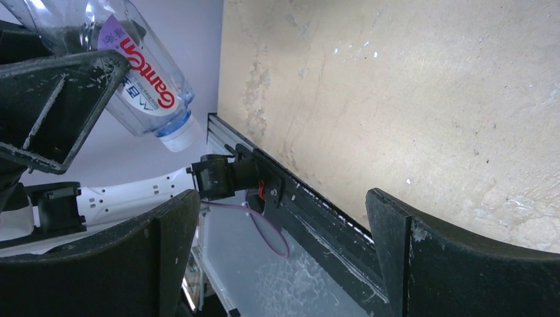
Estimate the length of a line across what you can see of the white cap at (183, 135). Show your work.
Real size ≈ 2.9 cm
Endpoints: (167, 146), (199, 125)
Size in the image = √((199 − 167)² + (146 − 125)²) = 38 px
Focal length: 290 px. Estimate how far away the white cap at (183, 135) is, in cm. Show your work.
Depth = focal length × real size ÷ size in the image = 290 × 2.9 ÷ 38 = 22.1 cm
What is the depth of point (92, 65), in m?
0.160
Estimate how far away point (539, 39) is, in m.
0.233
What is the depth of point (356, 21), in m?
0.379
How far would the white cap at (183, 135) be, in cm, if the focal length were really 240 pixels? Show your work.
Depth = focal length × real size ÷ size in the image = 240 × 2.9 ÷ 38 = 18.3 cm
